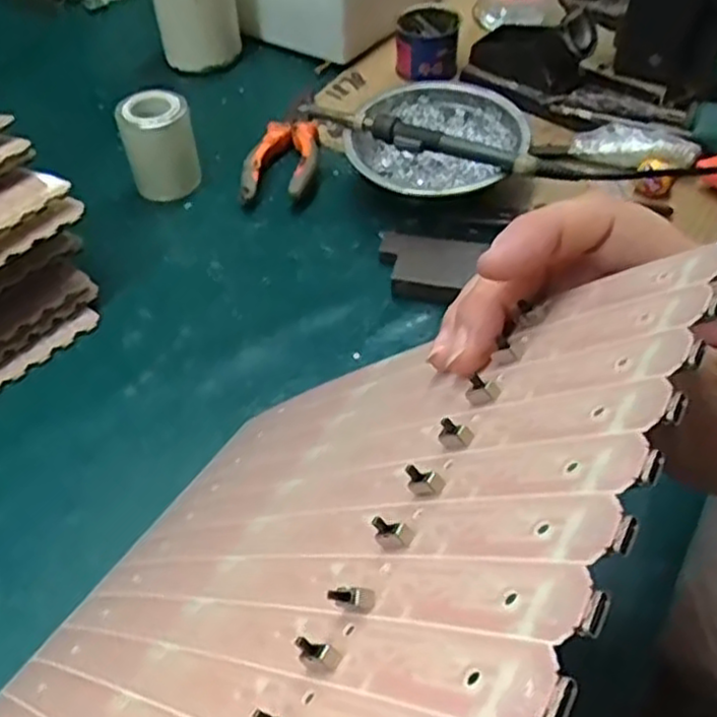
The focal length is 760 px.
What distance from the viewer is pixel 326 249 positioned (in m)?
0.52

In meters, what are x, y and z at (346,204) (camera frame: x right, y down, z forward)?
(-0.008, -0.111, 0.551)

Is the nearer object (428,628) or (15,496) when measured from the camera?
(428,628)

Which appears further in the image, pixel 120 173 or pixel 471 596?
pixel 120 173

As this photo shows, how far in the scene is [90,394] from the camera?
44.1cm

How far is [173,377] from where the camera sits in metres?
0.45

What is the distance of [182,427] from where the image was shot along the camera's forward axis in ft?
1.39

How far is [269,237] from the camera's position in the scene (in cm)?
53.0

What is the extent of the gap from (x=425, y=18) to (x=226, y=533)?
1.645 ft

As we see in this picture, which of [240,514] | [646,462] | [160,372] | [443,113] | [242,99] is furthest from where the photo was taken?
[242,99]

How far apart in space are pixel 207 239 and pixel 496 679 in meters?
0.44

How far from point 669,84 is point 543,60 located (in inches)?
4.27

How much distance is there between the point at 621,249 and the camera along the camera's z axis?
8.93 inches

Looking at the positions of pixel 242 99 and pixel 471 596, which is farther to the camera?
pixel 242 99

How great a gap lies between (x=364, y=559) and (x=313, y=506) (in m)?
0.05

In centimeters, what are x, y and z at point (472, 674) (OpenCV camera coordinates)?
(2.1, 5.9, 14.1)

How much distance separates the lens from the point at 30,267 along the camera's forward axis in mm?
454

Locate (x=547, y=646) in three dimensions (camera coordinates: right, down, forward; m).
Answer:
(0.033, 0.051, 0.134)

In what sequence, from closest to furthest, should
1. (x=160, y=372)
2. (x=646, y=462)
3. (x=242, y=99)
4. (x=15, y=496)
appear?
1. (x=646, y=462)
2. (x=15, y=496)
3. (x=160, y=372)
4. (x=242, y=99)

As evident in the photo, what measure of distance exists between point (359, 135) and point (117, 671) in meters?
0.40

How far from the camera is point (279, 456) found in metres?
0.31

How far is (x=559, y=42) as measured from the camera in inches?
22.34
